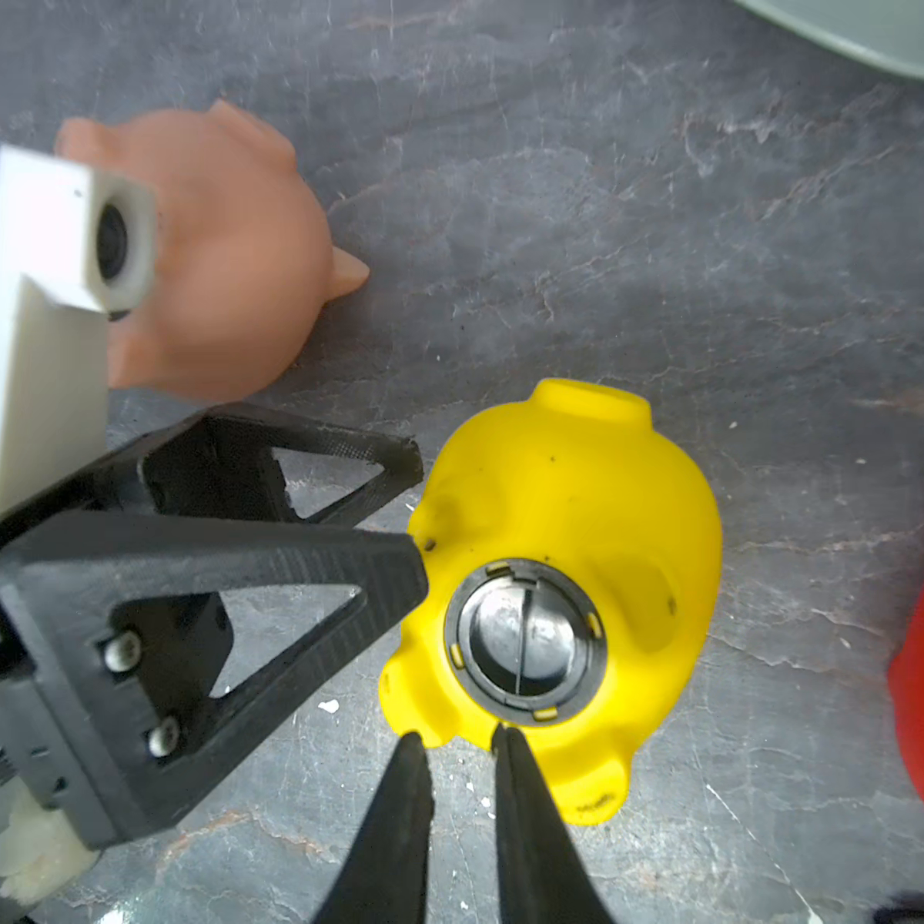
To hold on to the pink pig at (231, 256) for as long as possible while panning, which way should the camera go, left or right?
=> left
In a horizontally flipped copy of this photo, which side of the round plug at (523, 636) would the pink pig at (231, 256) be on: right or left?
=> right
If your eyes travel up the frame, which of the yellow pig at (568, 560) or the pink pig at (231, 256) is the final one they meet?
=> the pink pig
